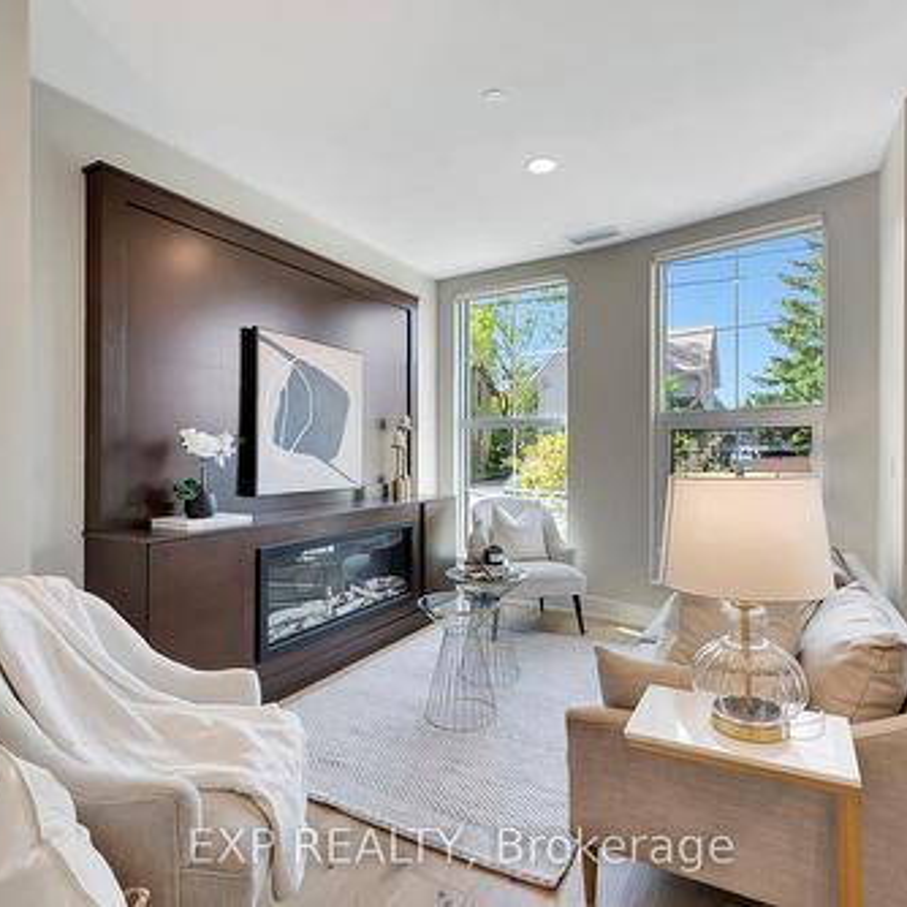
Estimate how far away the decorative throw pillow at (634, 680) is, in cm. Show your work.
Endpoints: (596, 665), (690, 686)
Physical span ≈ 27.2 cm
Apparent span = √((690 - 596)² + (686 - 665)²) = 96 px
Focal length ≈ 590 px
Depth = focal length · physical span / apparent span = 590 · 27.2 / 96 = 167.2 cm
